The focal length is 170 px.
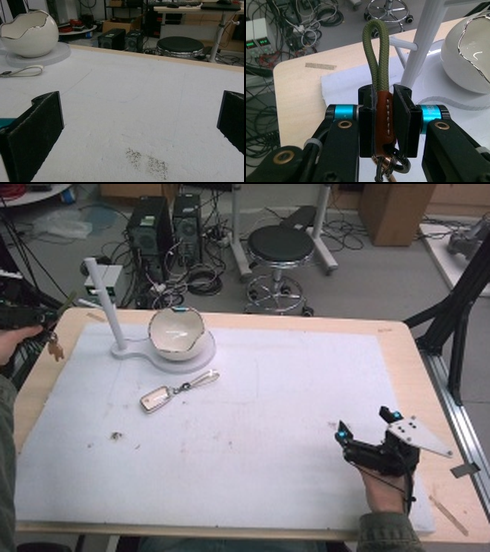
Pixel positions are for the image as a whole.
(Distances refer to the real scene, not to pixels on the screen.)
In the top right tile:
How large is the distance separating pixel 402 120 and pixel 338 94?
0.232 metres

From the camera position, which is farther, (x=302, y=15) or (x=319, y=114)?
(x=302, y=15)

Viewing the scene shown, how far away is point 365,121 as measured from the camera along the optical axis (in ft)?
0.265

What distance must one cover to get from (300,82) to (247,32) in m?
1.060

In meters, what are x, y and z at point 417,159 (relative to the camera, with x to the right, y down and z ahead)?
(0.075, 0.105, 0.251)

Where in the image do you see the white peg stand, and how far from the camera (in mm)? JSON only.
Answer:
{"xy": [425, 41], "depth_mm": 170}

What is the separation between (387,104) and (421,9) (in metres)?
1.668

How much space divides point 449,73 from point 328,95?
0.214m

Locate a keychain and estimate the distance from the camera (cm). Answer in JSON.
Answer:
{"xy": [382, 110], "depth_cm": 9.8}

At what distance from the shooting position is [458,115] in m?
0.289

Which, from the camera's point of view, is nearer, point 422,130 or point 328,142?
point 328,142

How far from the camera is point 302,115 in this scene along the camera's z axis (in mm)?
302

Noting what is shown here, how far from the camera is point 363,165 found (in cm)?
24.5

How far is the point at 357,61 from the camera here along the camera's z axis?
368 millimetres

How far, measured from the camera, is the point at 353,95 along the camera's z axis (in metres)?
0.303

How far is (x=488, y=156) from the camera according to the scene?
61 millimetres

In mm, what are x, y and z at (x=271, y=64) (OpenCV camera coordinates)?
(-667, -182, 1135)

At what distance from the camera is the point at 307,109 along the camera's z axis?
1.011 ft

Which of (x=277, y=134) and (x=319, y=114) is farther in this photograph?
(x=277, y=134)
